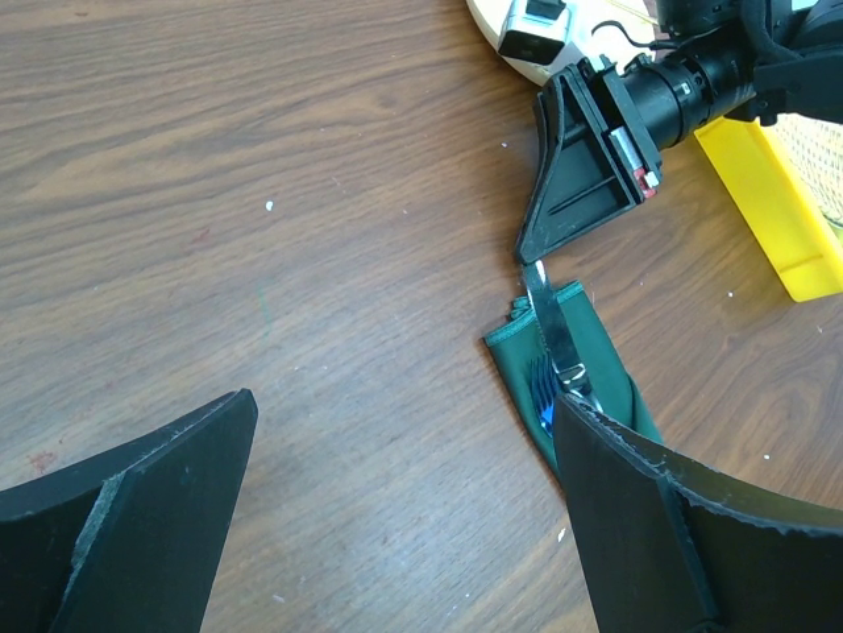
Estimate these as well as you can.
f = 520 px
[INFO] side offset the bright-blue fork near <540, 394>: right by 80 mm
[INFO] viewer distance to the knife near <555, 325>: 349 mm
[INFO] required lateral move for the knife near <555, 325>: right
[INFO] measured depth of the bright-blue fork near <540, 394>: 332 mm
